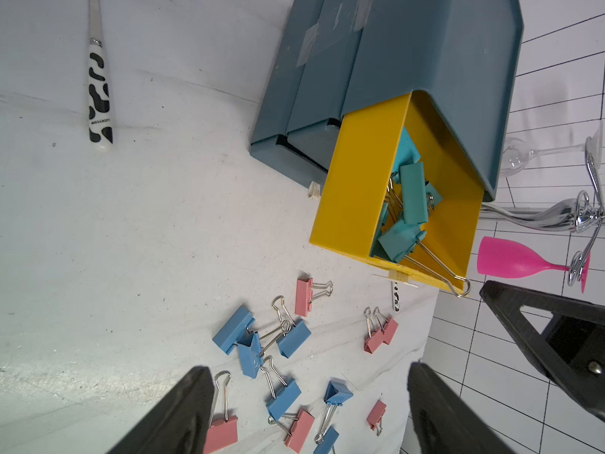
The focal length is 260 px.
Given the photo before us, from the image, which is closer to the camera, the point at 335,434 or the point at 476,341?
the point at 335,434

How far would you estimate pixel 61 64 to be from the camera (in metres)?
0.210

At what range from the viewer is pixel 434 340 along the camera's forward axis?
0.800 meters

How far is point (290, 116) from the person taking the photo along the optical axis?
0.866 feet

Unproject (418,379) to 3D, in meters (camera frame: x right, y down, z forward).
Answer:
(0.038, 0.047, 0.085)

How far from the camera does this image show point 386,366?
1.977ft

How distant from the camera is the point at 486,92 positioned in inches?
9.23

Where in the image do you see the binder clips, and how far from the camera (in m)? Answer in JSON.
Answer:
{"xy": [414, 197], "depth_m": 0.212}

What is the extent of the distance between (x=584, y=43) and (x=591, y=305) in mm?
429

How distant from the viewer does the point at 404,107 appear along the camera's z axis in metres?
0.167

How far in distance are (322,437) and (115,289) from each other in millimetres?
419

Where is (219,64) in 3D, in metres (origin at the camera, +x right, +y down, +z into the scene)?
(-0.094, -0.174, 0.296)

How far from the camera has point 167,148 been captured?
0.267 m

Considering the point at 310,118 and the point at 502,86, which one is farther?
the point at 502,86

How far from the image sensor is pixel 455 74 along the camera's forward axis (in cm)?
18.3

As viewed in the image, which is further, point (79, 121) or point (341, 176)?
point (79, 121)

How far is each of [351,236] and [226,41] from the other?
0.271m

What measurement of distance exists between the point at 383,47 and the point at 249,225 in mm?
229
